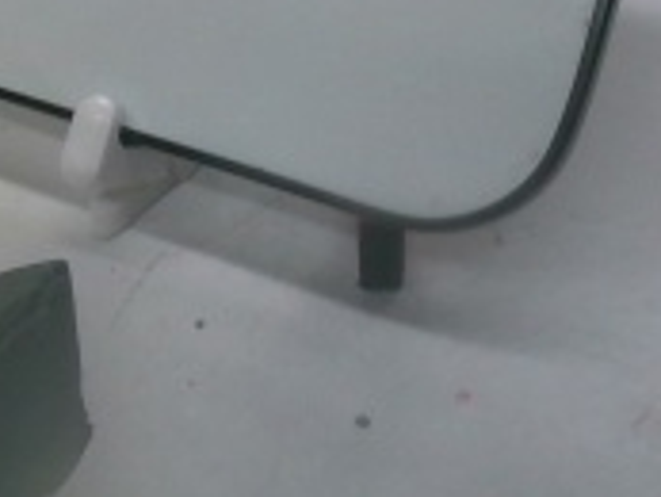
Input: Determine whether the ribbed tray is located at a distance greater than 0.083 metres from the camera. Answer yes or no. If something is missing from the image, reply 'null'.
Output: null
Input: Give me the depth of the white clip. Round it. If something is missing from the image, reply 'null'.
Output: 0.20 metres.
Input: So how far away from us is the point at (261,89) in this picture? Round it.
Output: 0.19 metres.
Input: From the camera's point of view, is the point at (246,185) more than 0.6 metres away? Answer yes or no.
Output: No.
